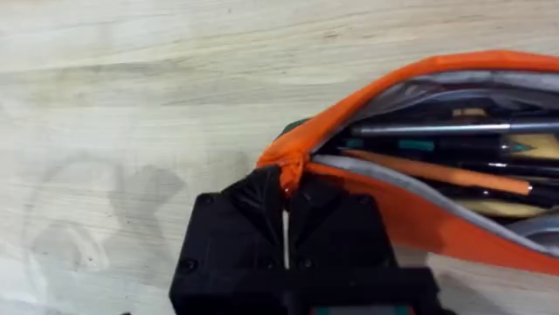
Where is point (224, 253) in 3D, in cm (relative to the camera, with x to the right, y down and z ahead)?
(-2.1, 3.6, 11.5)

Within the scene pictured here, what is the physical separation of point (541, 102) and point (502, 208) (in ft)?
0.24

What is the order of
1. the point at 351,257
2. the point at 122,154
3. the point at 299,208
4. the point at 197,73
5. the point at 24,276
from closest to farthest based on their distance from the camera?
the point at 351,257, the point at 299,208, the point at 197,73, the point at 122,154, the point at 24,276

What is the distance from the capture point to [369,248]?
11.5 centimetres

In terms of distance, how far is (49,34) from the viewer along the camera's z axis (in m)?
0.37

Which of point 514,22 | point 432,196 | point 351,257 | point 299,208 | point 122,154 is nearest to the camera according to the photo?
point 351,257

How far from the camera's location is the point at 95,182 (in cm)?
34.8

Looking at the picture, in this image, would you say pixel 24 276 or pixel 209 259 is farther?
pixel 24 276

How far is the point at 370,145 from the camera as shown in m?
0.23

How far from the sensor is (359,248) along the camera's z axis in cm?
11.6

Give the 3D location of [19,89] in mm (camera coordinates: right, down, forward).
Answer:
(-320, -76, 387)

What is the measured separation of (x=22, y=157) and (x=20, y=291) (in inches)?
6.31

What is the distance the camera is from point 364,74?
0.26 m

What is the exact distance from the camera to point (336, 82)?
26.9 cm

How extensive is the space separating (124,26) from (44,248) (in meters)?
0.27

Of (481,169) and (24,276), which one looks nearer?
(481,169)

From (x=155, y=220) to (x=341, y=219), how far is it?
249mm

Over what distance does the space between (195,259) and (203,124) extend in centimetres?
21.1

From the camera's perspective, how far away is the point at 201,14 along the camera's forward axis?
0.31 m

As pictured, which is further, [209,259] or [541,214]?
[541,214]

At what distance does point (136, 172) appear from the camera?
1.086ft

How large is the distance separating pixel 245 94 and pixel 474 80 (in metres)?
0.18

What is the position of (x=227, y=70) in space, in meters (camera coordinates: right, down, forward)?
(-0.053, -0.077, 0.301)
